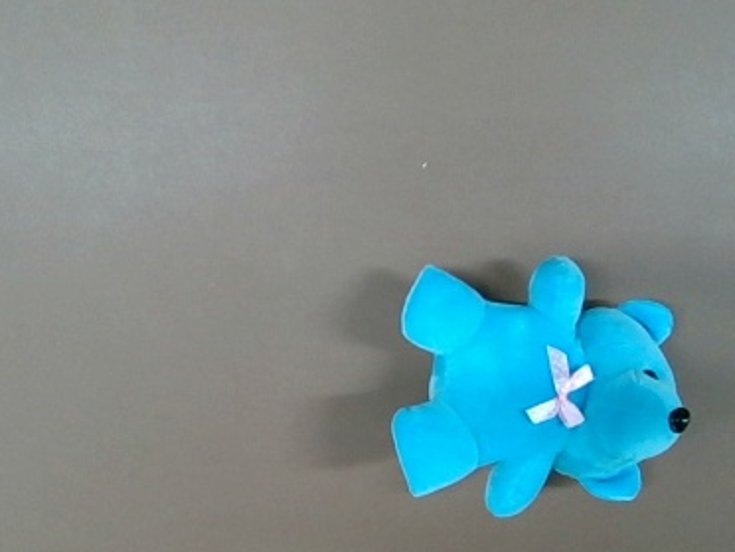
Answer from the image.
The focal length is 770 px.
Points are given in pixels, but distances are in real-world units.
measured distance point <564, 8> to point <52, 22>: 34.4 centimeters.
camera depth of point <141, 309>: 54.2 centimeters.
distance camera to point <113, 188>: 53.2 centimeters.
Euclidean distance point <22, 505> to point <364, 537>: 26.0 centimeters.
point <22, 505> depth (from camera): 55.7 centimeters.
point <202, 337> distance to camera: 54.7 centimeters.
